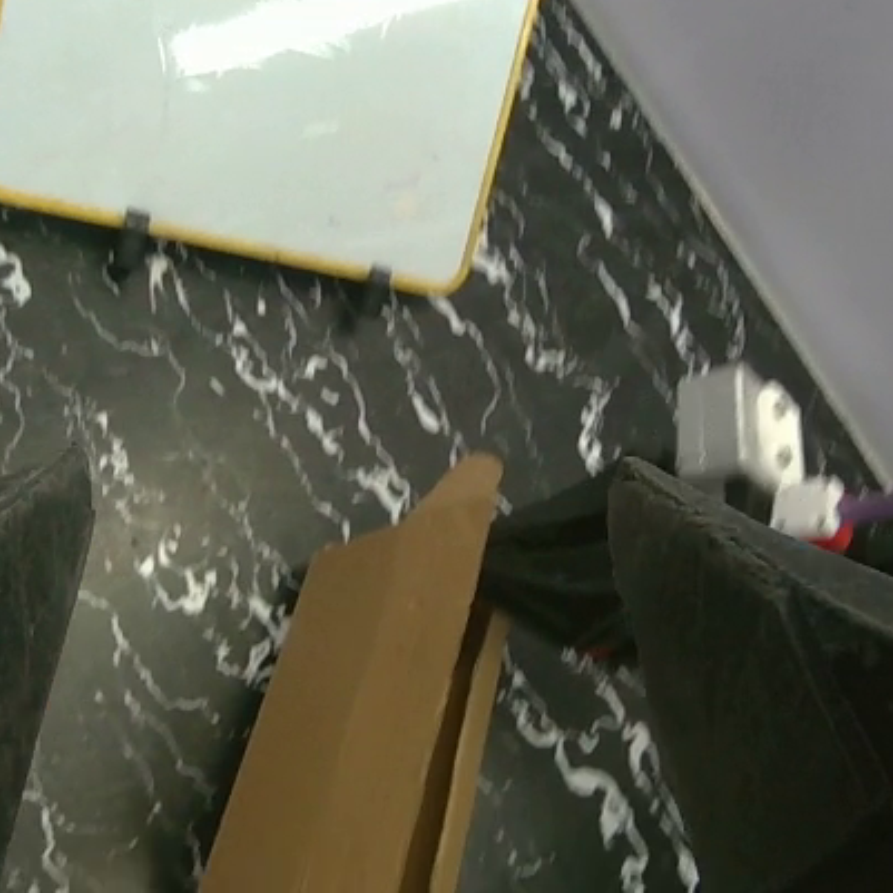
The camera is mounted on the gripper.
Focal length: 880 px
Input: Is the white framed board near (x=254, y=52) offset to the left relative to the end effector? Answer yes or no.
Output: yes
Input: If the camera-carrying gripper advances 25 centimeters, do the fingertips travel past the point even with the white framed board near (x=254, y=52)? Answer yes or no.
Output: no
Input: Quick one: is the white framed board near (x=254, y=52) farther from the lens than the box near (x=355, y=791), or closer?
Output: farther
